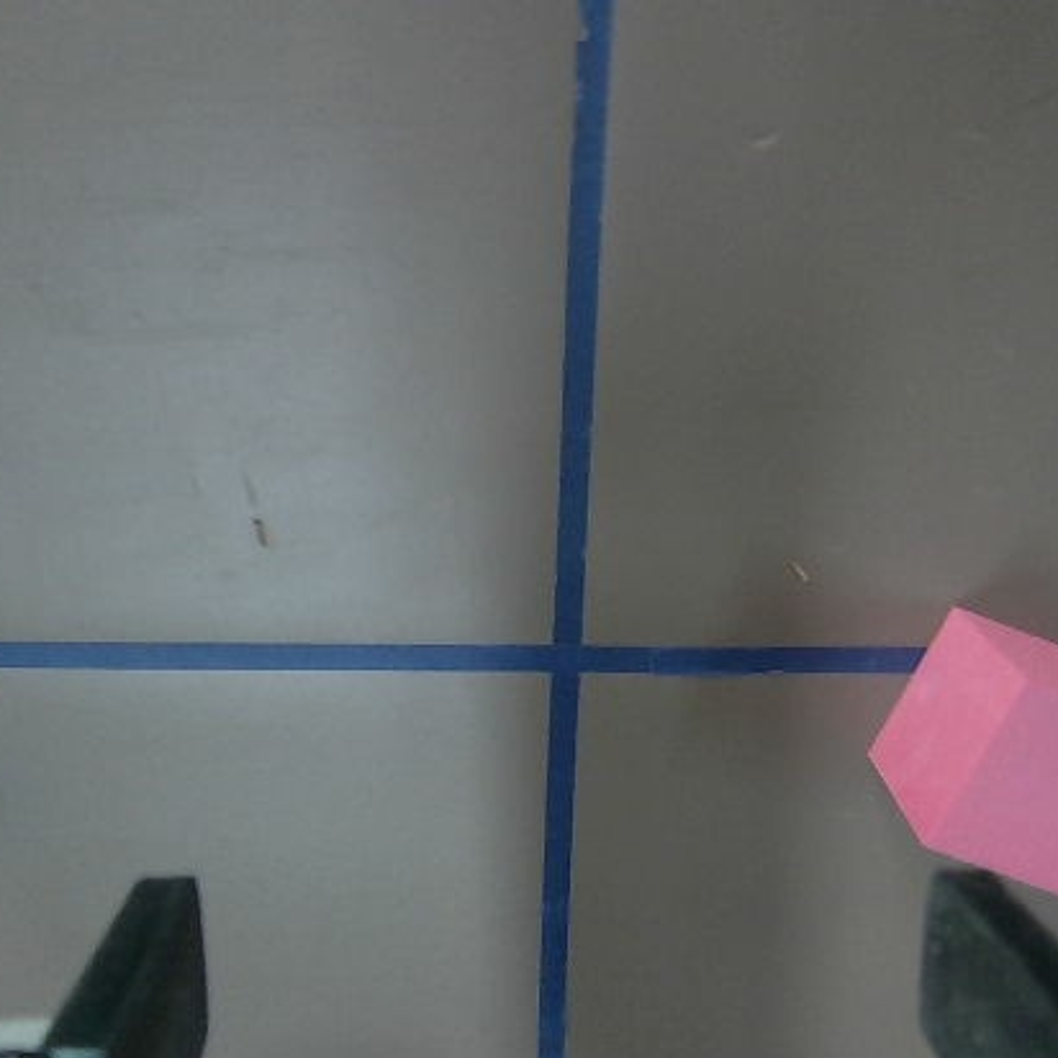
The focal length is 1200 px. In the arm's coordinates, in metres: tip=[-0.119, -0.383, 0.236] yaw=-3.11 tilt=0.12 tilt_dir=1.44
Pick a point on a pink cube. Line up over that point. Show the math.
Pink cube: at (1028, 758)
Going straight down, the gripper lands at: (540, 491)
Error right in the image ≈ 0.140 m
Error up in the image ≈ -0.066 m
Image right, in the arm's axes = (cos(yaw), sin(yaw)) = (cos(-3.11), sin(-3.11)) = (-1.000, -0.032)
Image up, in the arm's axes = (-sin(yaw), cos(yaw)) = (0.032, -1.000)
Move = error right · image right + error up · image up = 0.140 · (-1.000, -0.032) + (-0.066) · (0.032, -1.000) = (-0.142, 0.062) m
New position = tip + move = (-0.119, -0.383) + (-0.142, 0.062) = (-0.261, -0.321) m
Distance to move = √((-0.142)² + 0.062²) = 0.155 m
Lined up before moving (within 0.02 m)? 0.155 ≥ 0.02, so no
